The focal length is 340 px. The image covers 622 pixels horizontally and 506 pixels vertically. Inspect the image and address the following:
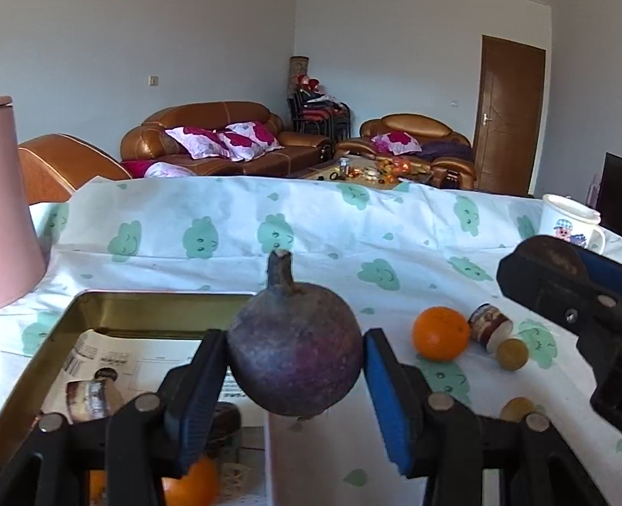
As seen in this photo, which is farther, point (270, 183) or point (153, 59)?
point (153, 59)

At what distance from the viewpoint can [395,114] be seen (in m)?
3.955

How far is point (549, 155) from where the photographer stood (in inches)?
131.87

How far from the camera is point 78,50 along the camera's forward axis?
1.696 metres

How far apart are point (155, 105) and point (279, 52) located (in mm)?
2204

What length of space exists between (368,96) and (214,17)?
2.240 m

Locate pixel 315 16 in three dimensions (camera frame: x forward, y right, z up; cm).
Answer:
(395.9, 10.1, 333.2)

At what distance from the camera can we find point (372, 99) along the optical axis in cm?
413.7

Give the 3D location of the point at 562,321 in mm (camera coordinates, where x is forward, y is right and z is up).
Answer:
(89, 84, -23)

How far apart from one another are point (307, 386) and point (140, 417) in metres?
0.050

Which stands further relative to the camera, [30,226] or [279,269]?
[30,226]

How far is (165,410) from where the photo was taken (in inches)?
2.82

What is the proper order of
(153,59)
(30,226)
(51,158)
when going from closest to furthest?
(30,226) → (51,158) → (153,59)

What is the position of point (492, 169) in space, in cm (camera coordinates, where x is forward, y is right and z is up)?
(390.4, 238.4, 107.5)

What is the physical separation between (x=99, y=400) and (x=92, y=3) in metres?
2.858

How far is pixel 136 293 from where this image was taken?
22.9 cm

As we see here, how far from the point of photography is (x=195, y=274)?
0.341 metres

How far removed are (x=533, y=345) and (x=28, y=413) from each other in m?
0.391

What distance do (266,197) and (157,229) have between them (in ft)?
0.473

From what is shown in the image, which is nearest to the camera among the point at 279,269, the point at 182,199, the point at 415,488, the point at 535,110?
the point at 279,269

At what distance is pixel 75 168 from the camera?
99.5cm

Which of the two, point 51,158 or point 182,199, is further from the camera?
point 51,158

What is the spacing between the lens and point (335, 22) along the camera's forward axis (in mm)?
3896
